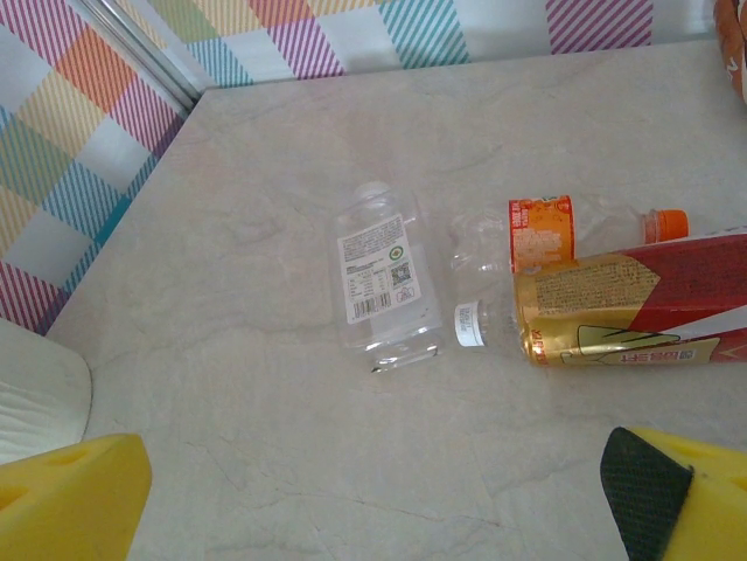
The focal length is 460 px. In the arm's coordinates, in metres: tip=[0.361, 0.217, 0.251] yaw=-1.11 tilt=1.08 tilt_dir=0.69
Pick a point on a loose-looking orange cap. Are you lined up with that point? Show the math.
Loose-looking orange cap: pixel (672, 219)
Spot straight below the gripper: (531, 534)
Offset right in the image ≈ 0.129 m
Offset up in the image ≈ 0.174 m
Image right, in the arm's axes = (cos(yaw), sin(yaw)) = (cos(-1.11), sin(-1.11)) = (0.445, -0.896)
Image up, in the arm's axes = (-sin(yaw), cos(yaw)) = (0.896, 0.445)
Move = offset right · image right + offset up · image up = 0.129 · (0.445, -0.896) + 0.174 · (0.896, 0.445) = (0.213, -0.038) m
Goal = tip + move = (0.361, 0.217) + (0.213, -0.038) = (0.574, 0.179) m
Distance to move = √(0.213² + (-0.038)²) = 0.216 m
Lined up (within 0.02 m)? 0.216 ≥ 0.02, so no
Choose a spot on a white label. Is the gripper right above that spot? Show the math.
White label: pixel (379, 279)
Spot straight below the gripper: (531, 534)
Offset right in the image ≈ -0.073 m
Offset up in the image ≈ 0.172 m
Image right, in the arm's axes = (cos(yaw), sin(yaw)) = (cos(-1.11), sin(-1.11)) = (0.445, -0.896)
Image up, in the arm's axes = (-sin(yaw), cos(yaw)) = (0.896, 0.445)
Move = offset right · image right + offset up · image up = -0.073 · (0.445, -0.896) + 0.172 · (0.896, 0.445) = (0.122, 0.142) m
Goal = tip + move = (0.361, 0.217) + (0.122, 0.142) = (0.483, 0.359) m
Distance to move = √(0.122² + 0.142²) = 0.187 m
Lined up (within 0.02 m)? 0.187 ≥ 0.02, so no
